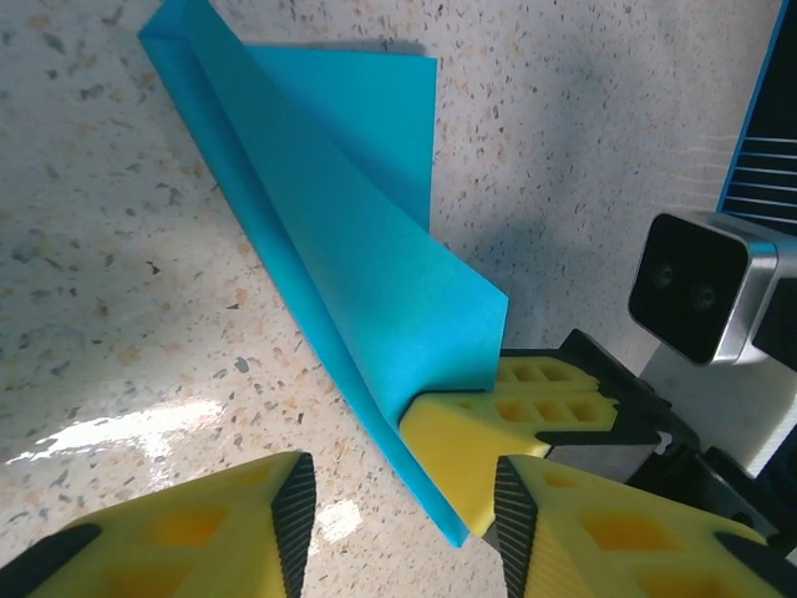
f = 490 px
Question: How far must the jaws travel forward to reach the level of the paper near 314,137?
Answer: 3.2 cm in the pointing direction.

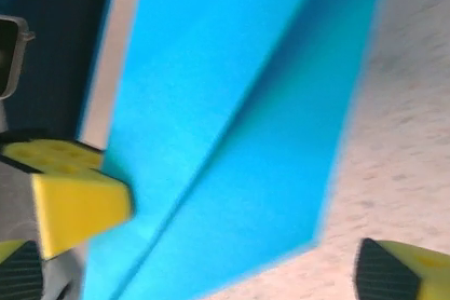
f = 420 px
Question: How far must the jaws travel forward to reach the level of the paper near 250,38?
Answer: 7.2 cm in the pointing direction.

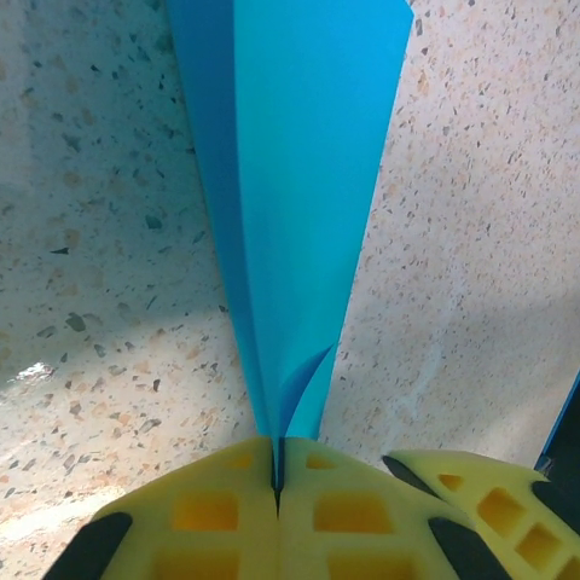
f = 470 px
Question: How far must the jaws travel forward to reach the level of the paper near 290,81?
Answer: 5.3 cm in the pointing direction.

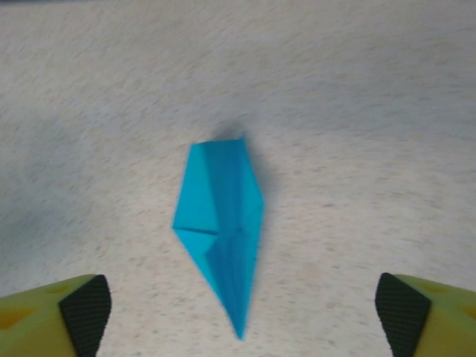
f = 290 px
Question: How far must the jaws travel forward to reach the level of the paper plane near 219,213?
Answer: 17.6 cm in the pointing direction.

